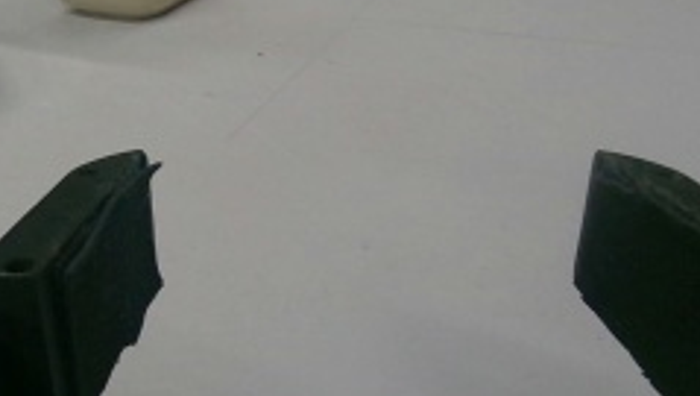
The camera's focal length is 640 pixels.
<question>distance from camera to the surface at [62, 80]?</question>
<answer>Around 30.7 cm.</answer>
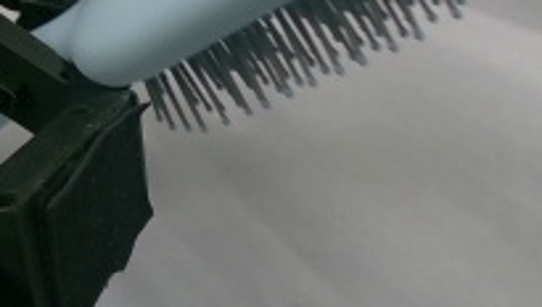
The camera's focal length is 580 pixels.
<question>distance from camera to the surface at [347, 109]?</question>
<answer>Around 23.4 cm.</answer>
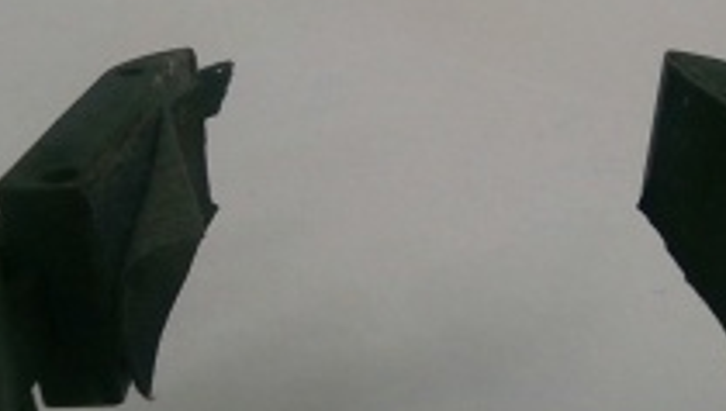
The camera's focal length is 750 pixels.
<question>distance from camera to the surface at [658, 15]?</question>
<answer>Around 24.6 cm.</answer>
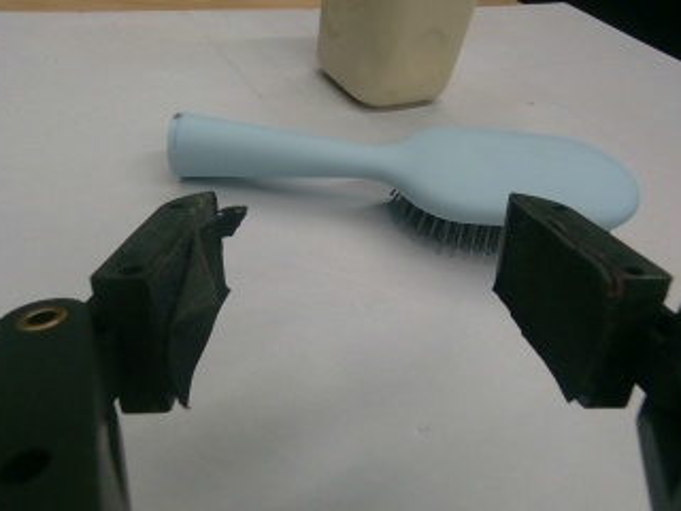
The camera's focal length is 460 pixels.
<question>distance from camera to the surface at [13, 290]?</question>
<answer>Around 17.0 cm.</answer>
